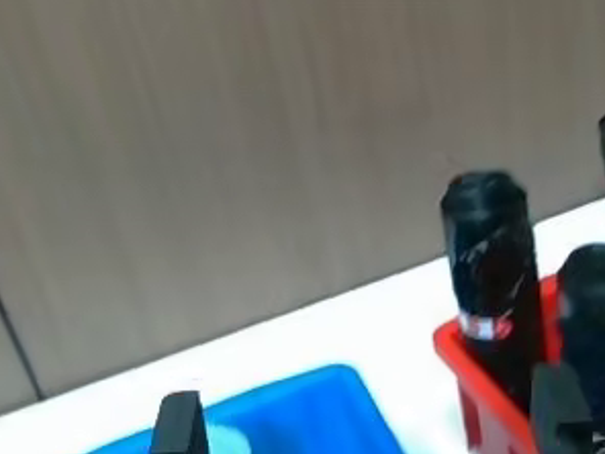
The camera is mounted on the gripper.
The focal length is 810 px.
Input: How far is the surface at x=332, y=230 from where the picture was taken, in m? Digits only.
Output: 0.58
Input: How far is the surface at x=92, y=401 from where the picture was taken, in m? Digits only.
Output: 0.56
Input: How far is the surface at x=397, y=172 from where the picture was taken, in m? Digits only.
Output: 0.58
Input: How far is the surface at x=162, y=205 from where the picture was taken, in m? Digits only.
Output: 0.54
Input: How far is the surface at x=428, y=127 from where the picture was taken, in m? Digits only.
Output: 0.57
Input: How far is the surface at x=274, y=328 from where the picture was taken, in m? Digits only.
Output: 0.59
